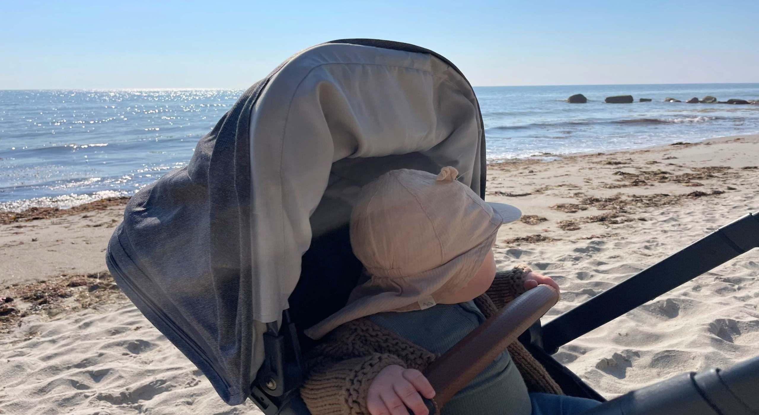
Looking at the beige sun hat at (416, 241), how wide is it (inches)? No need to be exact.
Roughly 6 inches
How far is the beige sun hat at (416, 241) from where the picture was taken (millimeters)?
Roughly 816 millimeters
